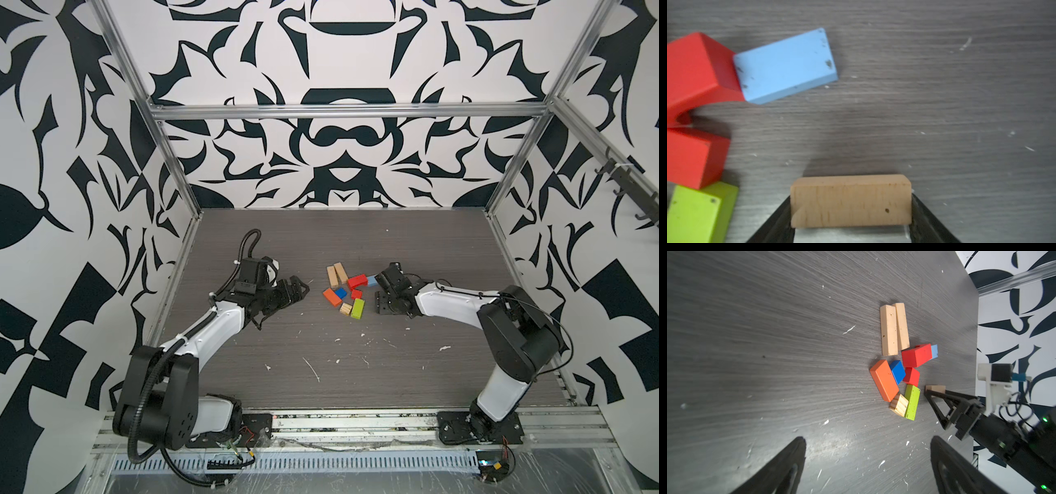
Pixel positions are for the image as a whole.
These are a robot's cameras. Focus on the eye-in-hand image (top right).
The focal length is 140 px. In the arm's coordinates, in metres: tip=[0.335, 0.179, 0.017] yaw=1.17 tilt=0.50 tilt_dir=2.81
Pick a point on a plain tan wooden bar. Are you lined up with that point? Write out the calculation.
Plain tan wooden bar: at (850, 197)
Spot straight below the gripper: (853, 199)
Offset right in the image ≈ -0.001 m
Offset up in the image ≈ 0.007 m
Image right, in the arm's axes = (cos(yaw), sin(yaw)) = (cos(1.17), sin(1.17)) = (0.390, 0.921)
Image up, in the arm's axes = (-sin(yaw), cos(yaw)) = (-0.921, 0.390)
Move = offset right × image right + offset up × image up = -0.001 × (0.390, 0.921) + 0.007 × (-0.921, 0.390) = (-0.007, 0.002) m
Goal = tip + move = (0.335, 0.179) + (-0.007, 0.002) = (0.328, 0.181) m
Length of the move = √((-0.007)² + 0.002²) = 0.007 m
Lined up (within 0.02 m)? 0.007 < 0.02, so yes
